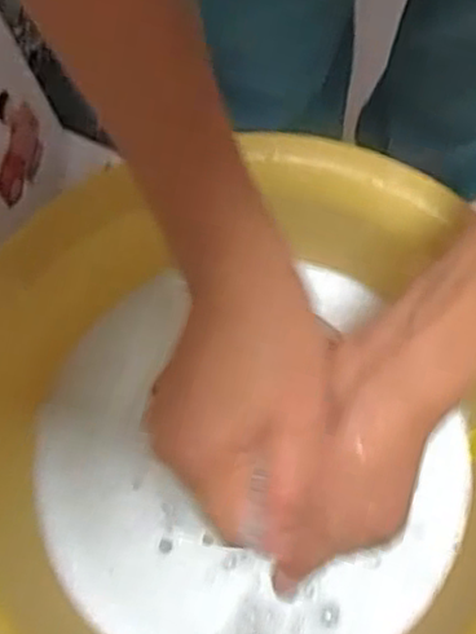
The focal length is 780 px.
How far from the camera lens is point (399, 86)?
0.724 m

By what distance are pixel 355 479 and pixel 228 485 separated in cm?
5.1

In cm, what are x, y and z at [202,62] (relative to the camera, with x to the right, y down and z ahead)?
(-1.3, -9.6, 30.3)

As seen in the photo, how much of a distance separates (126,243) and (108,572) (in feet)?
0.684

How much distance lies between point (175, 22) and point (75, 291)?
23.1 centimetres

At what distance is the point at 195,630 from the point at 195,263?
0.283 m

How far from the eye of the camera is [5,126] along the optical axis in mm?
546

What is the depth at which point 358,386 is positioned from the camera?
11.96 inches

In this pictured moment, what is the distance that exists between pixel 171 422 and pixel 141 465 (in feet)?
0.772

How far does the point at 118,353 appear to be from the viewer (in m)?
0.532

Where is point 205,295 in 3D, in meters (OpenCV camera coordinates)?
(-0.012, -0.008, 0.302)

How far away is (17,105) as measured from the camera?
1.828 feet

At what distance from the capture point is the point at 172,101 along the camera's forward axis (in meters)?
0.299

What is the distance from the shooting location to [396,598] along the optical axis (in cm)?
48.0

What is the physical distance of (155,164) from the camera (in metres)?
0.299

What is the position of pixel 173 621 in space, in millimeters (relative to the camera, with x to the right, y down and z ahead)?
(-40, 191, 489)

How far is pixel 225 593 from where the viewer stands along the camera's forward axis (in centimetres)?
49.1
